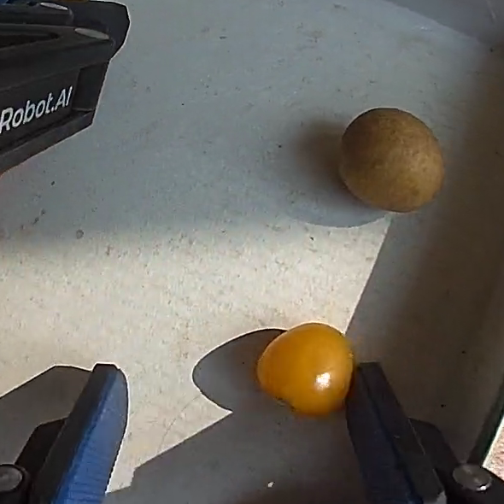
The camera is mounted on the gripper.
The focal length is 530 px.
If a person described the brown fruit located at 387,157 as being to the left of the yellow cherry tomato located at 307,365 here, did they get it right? no
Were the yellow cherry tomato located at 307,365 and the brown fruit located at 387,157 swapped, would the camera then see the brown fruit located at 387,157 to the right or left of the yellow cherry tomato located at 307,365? left
